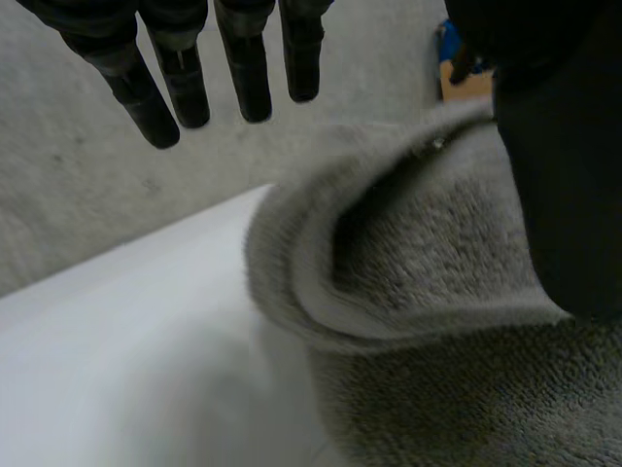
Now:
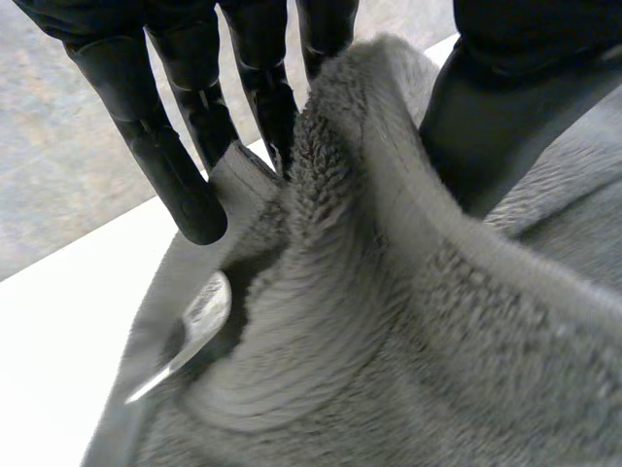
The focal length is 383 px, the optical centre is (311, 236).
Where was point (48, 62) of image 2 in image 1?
out of view
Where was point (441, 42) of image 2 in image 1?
[257, 188]
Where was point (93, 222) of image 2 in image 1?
out of view
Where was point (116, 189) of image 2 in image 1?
out of view
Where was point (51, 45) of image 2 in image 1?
out of view
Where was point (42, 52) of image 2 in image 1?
out of view
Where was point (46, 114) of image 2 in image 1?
out of view
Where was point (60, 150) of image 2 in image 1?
out of view
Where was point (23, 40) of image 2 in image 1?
out of view
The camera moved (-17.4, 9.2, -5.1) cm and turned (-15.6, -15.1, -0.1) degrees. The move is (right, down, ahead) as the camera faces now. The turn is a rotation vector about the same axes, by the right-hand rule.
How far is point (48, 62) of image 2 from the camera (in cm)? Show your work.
In image 1: out of view, so can't triangulate
Depth ≈ 48.3 cm
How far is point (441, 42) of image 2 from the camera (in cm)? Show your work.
In image 1: (257, 188)
Lens distortion: small
Without the rotation = (257, 188) rotated by (15.6, 15.1, 0.1) degrees = (359, 75)
Shift in x = 359 - 441 = -82 px
Pixels from centre = 359 - 311 = 48 px
Depth = (focal length * move right - pixels from centre * move ahead) / shift = (383 * (-17.4) - 48 * (-5.1)) / (-82) = (-6664.2 - (-244.8)) / (-82) = -6419.4 / (-82) = 78.3 cm
